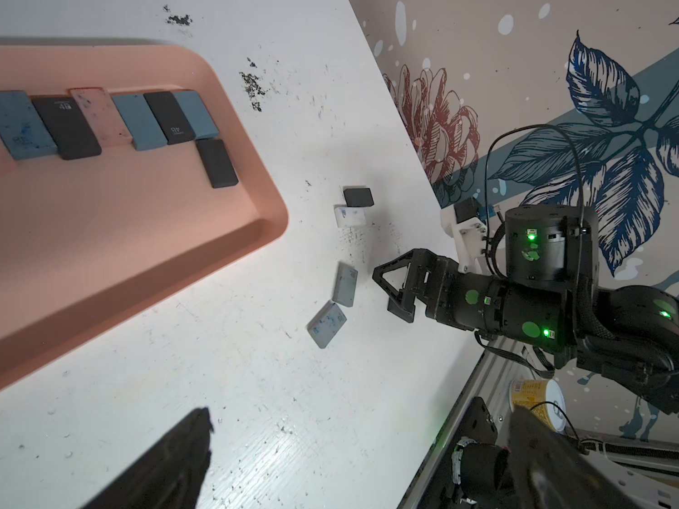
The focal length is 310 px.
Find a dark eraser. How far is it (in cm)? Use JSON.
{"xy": [212, 149], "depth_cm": 30.5}
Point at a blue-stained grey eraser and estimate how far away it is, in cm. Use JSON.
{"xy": [191, 103], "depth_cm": 30.3}
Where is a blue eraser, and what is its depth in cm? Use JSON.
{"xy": [10, 109], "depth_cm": 21.6}
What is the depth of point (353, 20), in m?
0.548
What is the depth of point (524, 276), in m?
0.263
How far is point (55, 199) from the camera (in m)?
0.226
